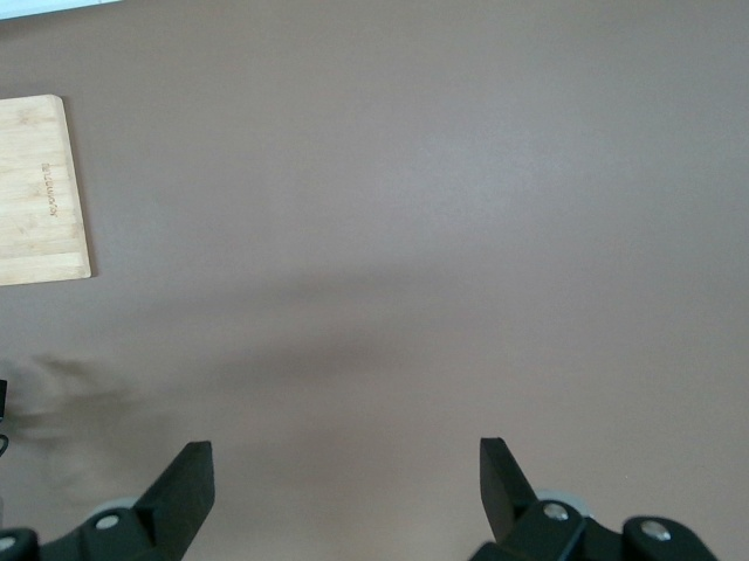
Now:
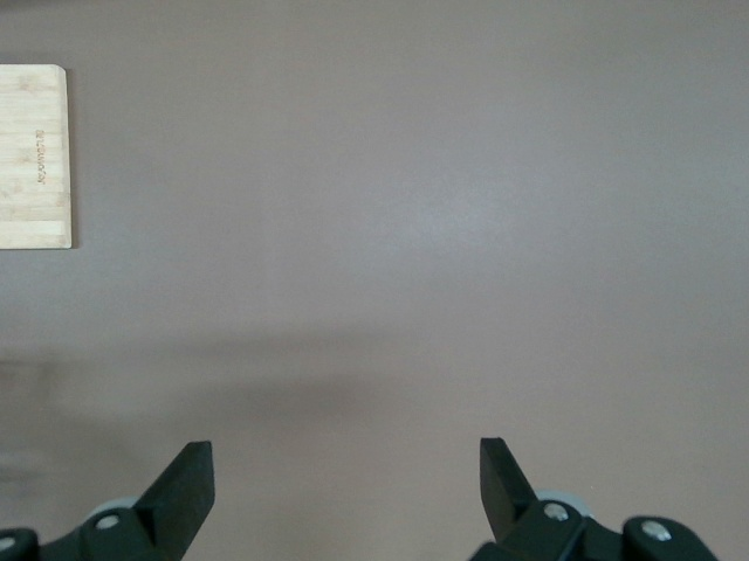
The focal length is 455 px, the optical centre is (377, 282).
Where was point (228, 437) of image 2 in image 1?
[262, 447]
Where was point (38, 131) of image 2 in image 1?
[43, 164]
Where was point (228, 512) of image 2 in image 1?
[269, 516]
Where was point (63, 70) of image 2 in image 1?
[60, 99]
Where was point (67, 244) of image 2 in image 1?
[86, 274]
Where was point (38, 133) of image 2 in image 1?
[44, 167]
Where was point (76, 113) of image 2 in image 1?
[78, 142]
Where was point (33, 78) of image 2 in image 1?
[32, 111]
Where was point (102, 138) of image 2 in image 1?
[106, 165]
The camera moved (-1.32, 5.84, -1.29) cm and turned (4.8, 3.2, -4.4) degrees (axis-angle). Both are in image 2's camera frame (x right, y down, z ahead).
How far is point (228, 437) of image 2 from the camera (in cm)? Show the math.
Same point in image 1: (262, 447)
Lens distortion: small
Corrected for the turn = (262, 447) rotated by (-4.8, -3.2, 4.4) degrees = (215, 484)
Shift in y = 484 - 437 = 47 px
Pixels from centre = 484 - 282 = 202 px
Depth = (focal length · move down - pixels from centre · move ahead) / shift = (455 · 5.84 - 202 · (-1.29)) / 47 = (2657.2 - (-260.58)) / 47 = 2917.78 / 47 = 62.1 cm
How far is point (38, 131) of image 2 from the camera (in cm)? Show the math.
Same point in image 1: (43, 164)
Lens distortion: small
Corrected for the turn = (43, 164) rotated by (-4.8, -3.2, 4.4) degrees = (19, 173)
Shift in y = 173 - 131 = 42 px
Pixels from centre = 173 - 282 = -109 px
Depth = (focal length · move down - pixels from centre · move ahead) / shift = (455 · 5.84 - (-109) · (-1.29)) / 42 = (2657.2 - 140.61) / 42 = 2516.59 / 42 = 59.9 cm
